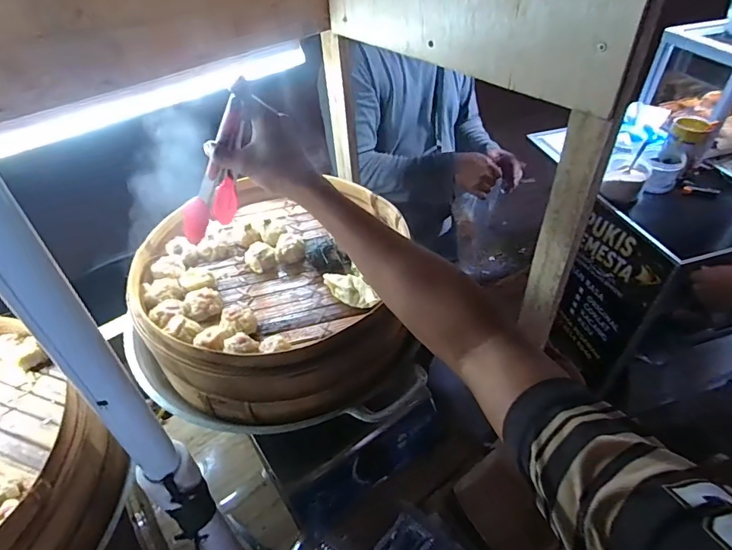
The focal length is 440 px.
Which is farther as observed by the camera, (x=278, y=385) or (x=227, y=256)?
(x=227, y=256)

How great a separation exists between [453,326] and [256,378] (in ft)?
0.820

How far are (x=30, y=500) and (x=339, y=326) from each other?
353mm

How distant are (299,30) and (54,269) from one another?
574mm

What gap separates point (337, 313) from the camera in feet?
1.962

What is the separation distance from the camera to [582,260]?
1.354 meters

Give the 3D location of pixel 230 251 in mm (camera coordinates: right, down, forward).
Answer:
(-212, -36, 686)

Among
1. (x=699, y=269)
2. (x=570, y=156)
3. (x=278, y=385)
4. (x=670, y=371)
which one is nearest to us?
(x=570, y=156)

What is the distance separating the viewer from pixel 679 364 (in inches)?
48.76

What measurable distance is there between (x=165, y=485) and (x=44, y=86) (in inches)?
18.98

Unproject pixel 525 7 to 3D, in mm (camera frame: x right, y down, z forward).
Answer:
(158, -264, 436)

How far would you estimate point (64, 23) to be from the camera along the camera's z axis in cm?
50.8

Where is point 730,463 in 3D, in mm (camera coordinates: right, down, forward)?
(1113, 574, 1344)

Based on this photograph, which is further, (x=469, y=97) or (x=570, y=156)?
(x=469, y=97)

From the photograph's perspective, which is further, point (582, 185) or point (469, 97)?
point (469, 97)

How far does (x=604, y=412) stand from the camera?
0.318 meters

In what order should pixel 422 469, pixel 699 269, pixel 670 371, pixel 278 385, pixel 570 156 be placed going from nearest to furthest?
pixel 570 156, pixel 278 385, pixel 422 469, pixel 699 269, pixel 670 371

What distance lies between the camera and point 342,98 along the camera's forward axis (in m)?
0.776

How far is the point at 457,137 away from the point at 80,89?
94.0 cm

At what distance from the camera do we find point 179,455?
0.356 m

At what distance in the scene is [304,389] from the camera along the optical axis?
0.531 meters

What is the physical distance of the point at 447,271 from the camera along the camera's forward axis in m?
0.423

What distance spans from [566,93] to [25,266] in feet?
1.543
